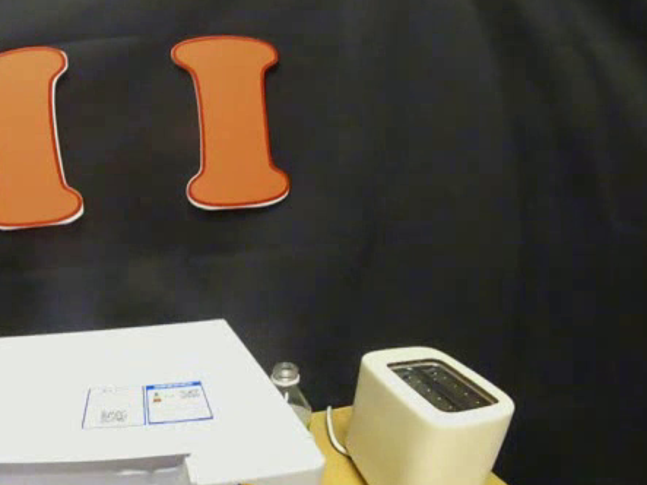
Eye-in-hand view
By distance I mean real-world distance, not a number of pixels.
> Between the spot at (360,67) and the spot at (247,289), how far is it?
about 49.7 cm
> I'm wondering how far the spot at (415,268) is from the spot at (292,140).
about 34.3 cm
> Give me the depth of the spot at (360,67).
about 81.4 cm
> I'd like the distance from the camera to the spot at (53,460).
about 20.3 cm
